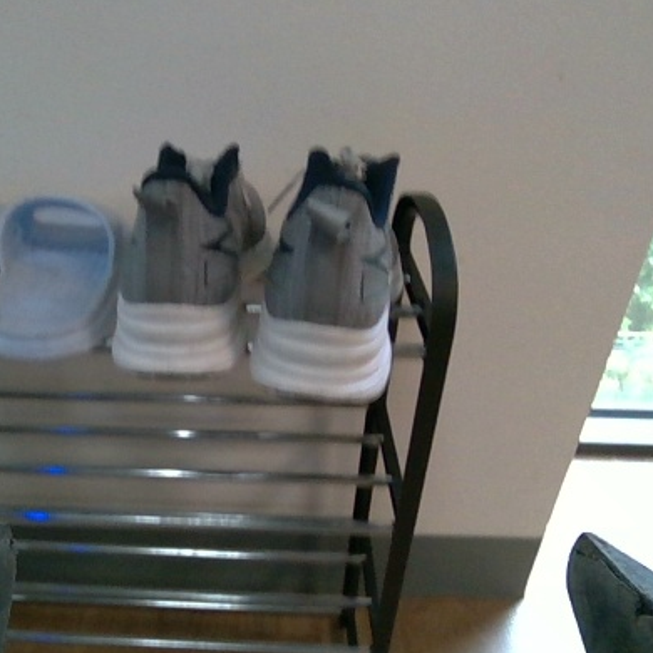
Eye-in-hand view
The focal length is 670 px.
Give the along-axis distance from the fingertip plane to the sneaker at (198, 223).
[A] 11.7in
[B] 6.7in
[A] 11.7in
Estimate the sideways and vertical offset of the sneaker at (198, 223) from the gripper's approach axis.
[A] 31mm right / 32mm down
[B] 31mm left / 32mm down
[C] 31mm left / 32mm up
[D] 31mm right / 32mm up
[B] 31mm left / 32mm down
